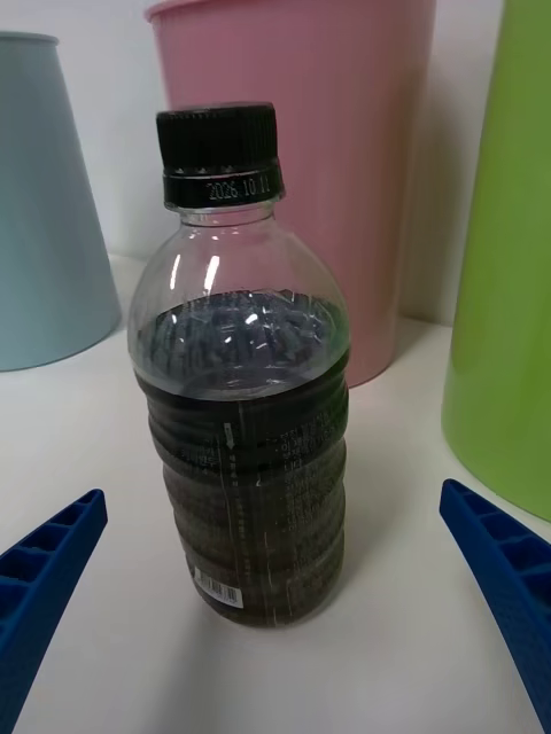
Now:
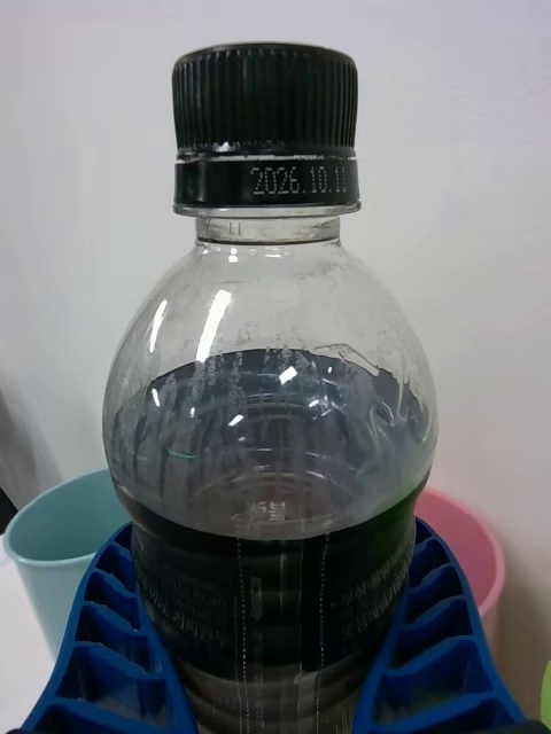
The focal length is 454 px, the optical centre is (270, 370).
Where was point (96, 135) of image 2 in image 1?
out of view
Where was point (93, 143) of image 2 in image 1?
out of view
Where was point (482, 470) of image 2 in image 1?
out of view
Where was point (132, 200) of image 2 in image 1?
out of view
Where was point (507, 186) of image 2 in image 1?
out of view
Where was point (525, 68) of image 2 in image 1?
out of view
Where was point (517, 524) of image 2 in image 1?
[443, 28]
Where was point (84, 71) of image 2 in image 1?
out of view
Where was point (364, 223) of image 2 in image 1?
out of view
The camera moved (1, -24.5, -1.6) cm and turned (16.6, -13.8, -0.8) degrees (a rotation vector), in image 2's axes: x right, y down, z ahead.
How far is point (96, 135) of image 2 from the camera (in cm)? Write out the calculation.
Match in image 1: out of view, so can't triangulate
Depth by eye ~ 57.0 cm
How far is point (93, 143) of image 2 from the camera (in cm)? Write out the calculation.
Match in image 1: out of view, so can't triangulate
Depth by eye ~ 58.4 cm
